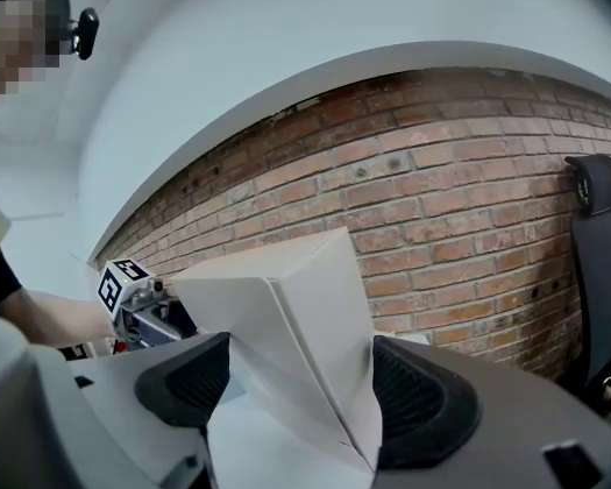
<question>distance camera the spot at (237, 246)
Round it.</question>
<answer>56 centimeters</answer>
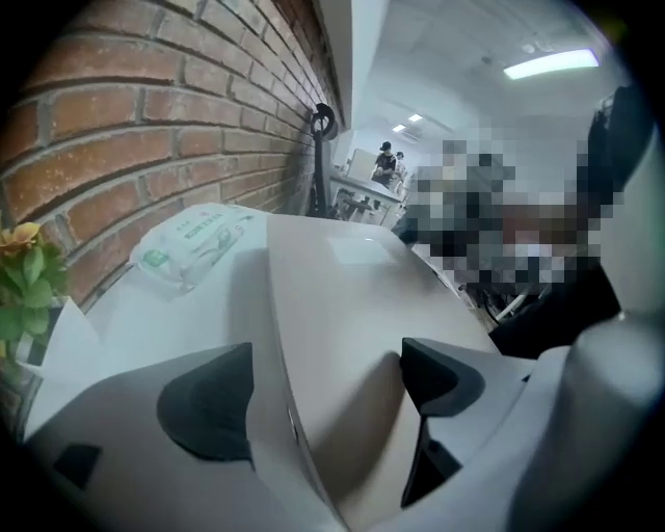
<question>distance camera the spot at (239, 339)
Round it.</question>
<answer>13 centimeters</answer>
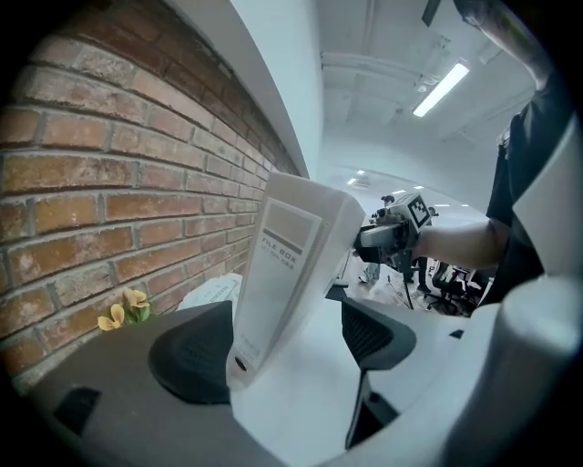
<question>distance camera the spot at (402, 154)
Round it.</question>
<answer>220 centimeters</answer>
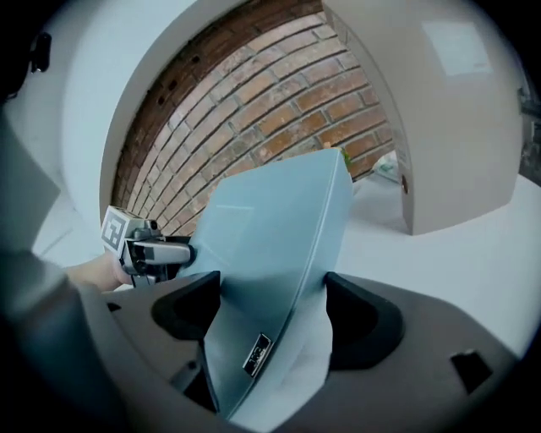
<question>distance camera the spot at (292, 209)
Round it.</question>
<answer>9 centimeters</answer>
